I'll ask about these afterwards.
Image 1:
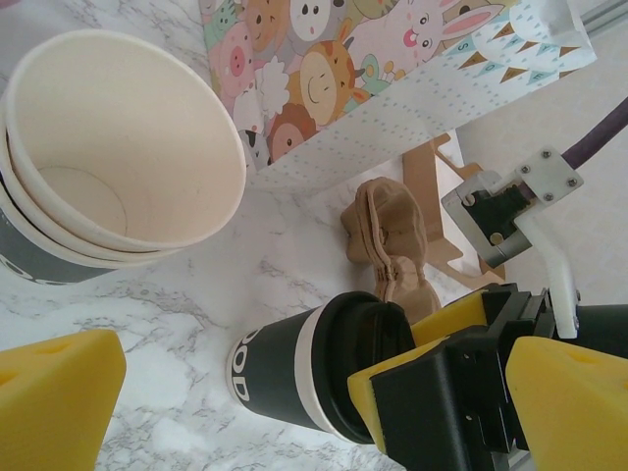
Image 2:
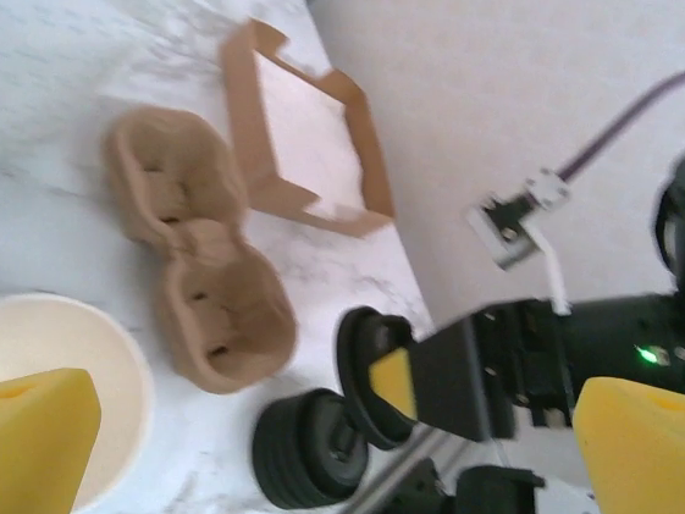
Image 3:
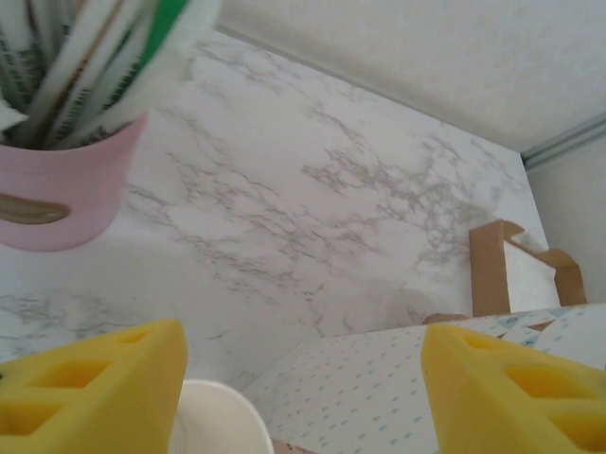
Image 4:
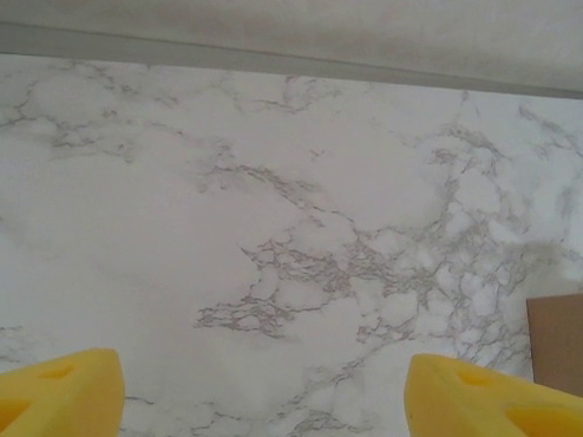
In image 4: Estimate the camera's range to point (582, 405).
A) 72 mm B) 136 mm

A

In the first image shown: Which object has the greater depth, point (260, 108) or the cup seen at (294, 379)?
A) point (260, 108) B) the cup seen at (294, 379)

A

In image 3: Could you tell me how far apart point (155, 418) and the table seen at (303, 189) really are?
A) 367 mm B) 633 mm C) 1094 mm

A

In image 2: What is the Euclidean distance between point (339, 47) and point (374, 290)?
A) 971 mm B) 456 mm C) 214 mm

B

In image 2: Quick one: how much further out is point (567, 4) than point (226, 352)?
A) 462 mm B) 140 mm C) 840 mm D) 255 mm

D

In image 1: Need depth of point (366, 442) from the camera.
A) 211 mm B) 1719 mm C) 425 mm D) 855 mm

A

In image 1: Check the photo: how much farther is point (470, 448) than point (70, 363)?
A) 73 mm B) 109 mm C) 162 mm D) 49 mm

A

